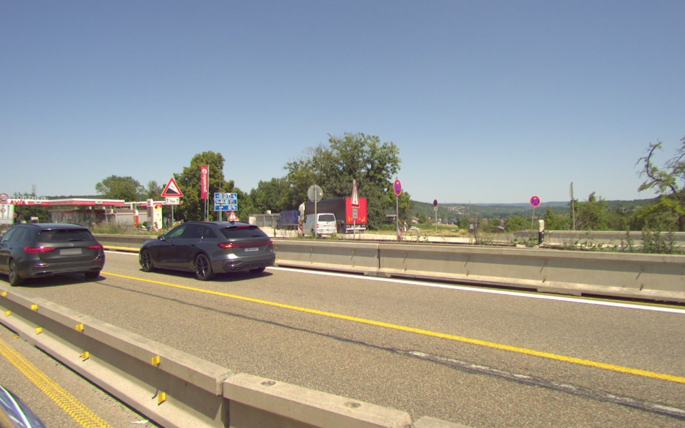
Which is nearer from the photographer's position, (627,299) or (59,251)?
(627,299)

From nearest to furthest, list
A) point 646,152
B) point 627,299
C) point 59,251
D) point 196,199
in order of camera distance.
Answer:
point 627,299 → point 59,251 → point 646,152 → point 196,199

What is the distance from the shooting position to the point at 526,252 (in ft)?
25.9

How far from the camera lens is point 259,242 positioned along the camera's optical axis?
941 centimetres

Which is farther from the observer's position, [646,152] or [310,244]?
[646,152]

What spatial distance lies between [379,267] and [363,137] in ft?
176

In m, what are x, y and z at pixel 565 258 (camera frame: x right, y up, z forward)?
(4.21, -0.82, 7.60)

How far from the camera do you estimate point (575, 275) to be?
24.4ft

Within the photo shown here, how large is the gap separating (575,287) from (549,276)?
467 mm

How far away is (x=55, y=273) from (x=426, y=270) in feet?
26.6

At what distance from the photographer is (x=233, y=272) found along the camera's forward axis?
9.12 metres

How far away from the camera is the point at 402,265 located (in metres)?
9.61

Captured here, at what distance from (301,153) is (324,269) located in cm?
5460

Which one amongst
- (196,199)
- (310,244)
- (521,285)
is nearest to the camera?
(521,285)

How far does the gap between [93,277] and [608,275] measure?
11.5m

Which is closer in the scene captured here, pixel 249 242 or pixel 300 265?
pixel 249 242

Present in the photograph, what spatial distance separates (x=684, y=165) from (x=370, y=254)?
133 feet

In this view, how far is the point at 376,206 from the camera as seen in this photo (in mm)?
59555

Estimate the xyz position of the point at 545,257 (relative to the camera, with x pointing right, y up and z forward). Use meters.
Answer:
(3.91, -0.81, 7.76)

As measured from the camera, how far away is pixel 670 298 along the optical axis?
6.63m

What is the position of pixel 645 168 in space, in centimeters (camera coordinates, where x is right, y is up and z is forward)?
(2766, 406, 3688)

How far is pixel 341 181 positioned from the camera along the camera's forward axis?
55.6 metres

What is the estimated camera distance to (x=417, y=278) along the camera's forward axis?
372 inches
